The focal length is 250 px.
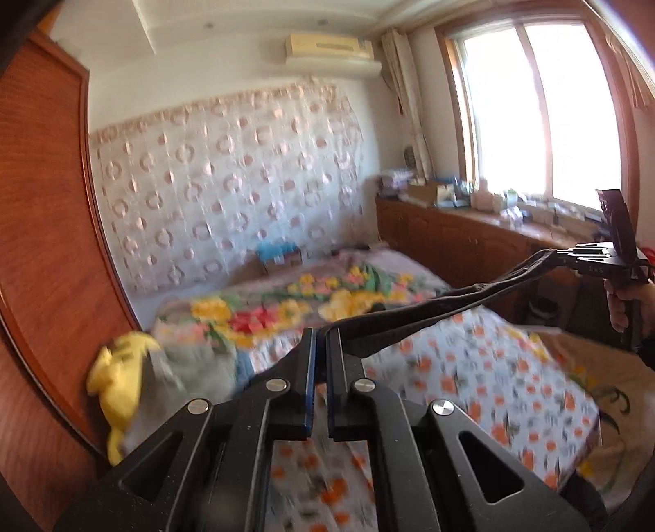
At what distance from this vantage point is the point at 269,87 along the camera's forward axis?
1.58m

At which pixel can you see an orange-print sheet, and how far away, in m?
(470, 368), 0.373 m

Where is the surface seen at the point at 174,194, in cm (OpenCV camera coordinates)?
(-111.0, -60.0, 160.6)

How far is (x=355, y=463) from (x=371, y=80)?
2.62 meters

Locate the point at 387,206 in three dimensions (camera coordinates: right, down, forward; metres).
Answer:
(0.579, -0.596, 2.116)

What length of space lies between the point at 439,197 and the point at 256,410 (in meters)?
1.94

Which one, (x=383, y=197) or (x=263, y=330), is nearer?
(x=263, y=330)

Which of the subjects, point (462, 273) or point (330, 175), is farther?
point (330, 175)

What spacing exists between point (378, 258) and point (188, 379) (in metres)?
1.37

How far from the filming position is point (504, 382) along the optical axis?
322 mm

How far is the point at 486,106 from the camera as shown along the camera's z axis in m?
1.31

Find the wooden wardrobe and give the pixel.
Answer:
[44,246]

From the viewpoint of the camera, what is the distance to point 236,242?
6.326ft

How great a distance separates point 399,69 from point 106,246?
2445 millimetres

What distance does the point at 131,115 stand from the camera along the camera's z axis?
48.73 inches

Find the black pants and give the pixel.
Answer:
(430,311)

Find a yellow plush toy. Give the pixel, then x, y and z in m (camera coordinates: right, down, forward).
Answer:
[118,381], at (-0.527, 0.278, 0.453)

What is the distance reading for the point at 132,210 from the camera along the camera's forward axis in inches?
59.02

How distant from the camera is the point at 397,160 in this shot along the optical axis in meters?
2.20

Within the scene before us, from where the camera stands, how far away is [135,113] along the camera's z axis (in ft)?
4.09

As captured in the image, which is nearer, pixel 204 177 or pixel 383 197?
pixel 204 177
